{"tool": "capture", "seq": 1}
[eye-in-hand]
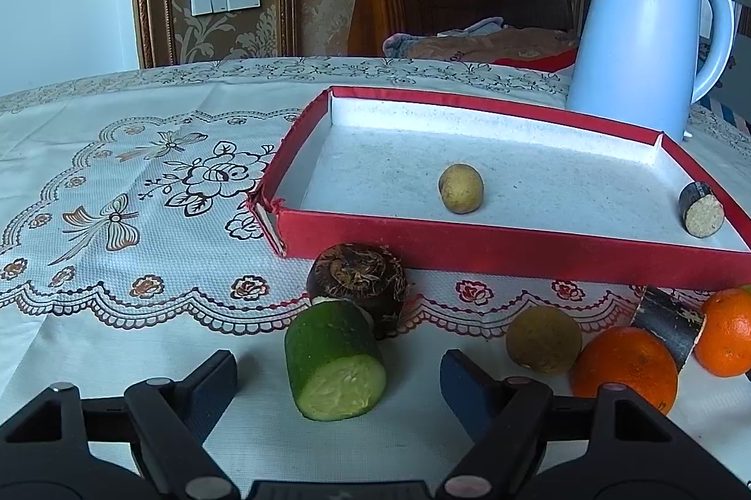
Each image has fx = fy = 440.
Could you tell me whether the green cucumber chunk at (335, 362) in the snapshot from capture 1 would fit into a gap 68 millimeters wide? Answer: Yep
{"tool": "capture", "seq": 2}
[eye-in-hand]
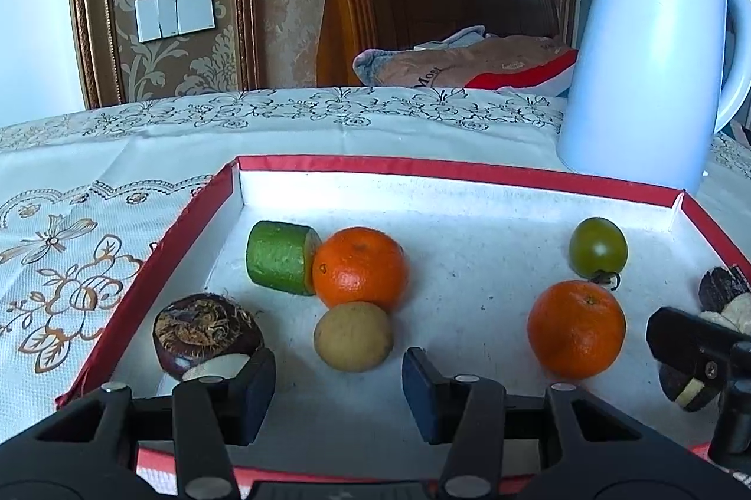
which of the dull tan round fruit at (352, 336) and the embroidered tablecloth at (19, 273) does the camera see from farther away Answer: embroidered tablecloth
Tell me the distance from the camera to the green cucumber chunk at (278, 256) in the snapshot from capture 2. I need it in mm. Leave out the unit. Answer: 199
